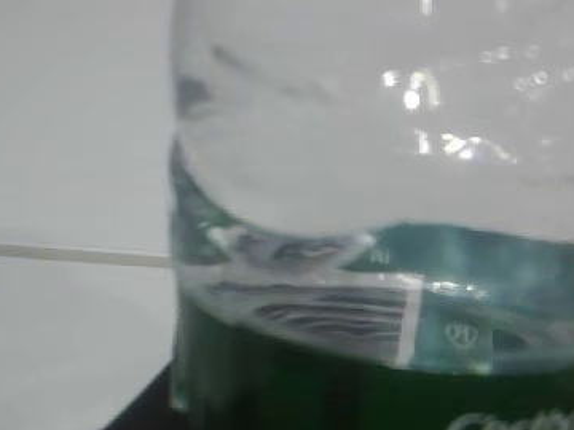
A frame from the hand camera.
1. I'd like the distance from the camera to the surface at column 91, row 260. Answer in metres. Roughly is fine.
From the lens, the surface at column 91, row 260 is about 0.25 m away.
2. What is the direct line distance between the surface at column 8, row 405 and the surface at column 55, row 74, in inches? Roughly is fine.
The estimated distance from the surface at column 55, row 74 to the surface at column 8, row 405 is 9 in.
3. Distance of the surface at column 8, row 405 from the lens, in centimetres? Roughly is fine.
The camera is separated from the surface at column 8, row 405 by 19 cm.
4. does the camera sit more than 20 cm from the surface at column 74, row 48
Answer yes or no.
Yes.
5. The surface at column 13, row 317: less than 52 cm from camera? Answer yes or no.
Yes.
